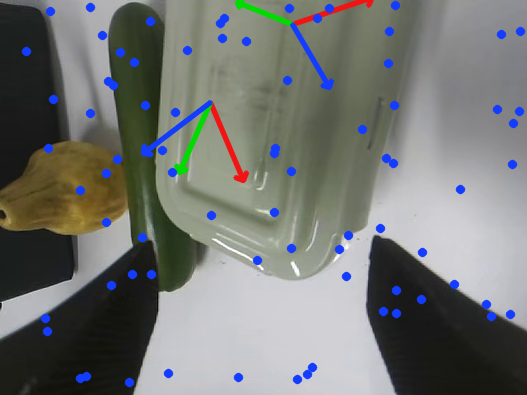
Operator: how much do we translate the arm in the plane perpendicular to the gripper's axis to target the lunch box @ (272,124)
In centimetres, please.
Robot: 0.5 cm to the right, 3.0 cm up
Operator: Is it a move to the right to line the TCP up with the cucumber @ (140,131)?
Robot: No
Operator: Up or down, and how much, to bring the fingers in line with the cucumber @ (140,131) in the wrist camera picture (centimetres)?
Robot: 0.4 cm up
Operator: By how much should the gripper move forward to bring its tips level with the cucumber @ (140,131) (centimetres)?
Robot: 12.6 cm
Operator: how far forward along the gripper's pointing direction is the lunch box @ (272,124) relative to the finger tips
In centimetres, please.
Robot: 4.9 cm
